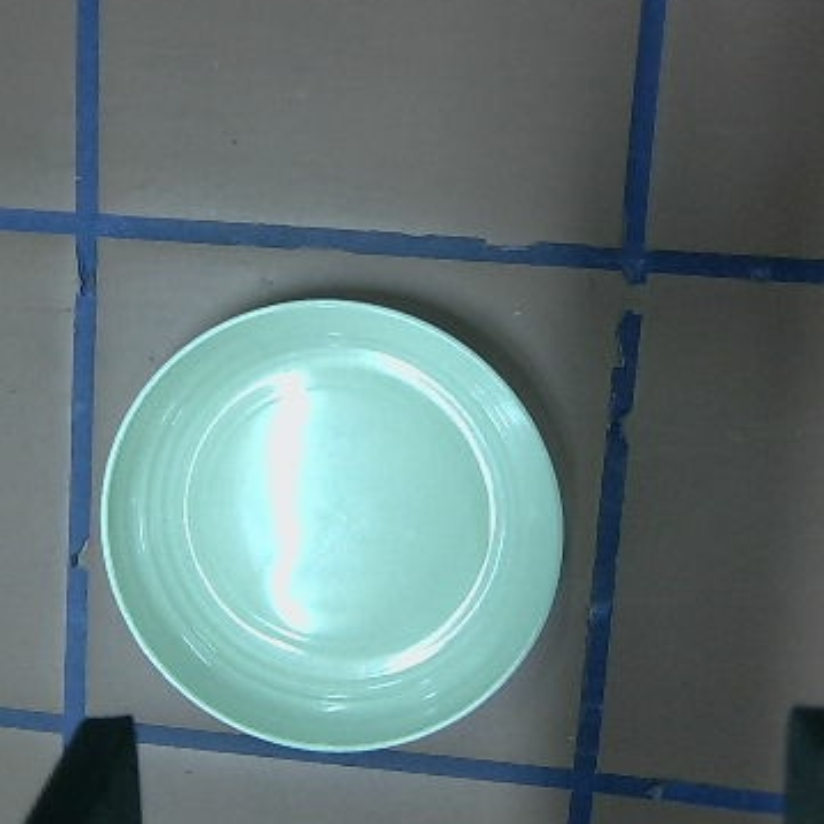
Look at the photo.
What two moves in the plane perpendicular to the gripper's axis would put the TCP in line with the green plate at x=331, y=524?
left 3.1 centimeters; down 5.3 centimeters

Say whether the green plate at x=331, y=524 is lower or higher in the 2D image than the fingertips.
higher

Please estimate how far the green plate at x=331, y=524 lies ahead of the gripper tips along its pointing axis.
31.7 centimeters

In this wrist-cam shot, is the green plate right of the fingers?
no

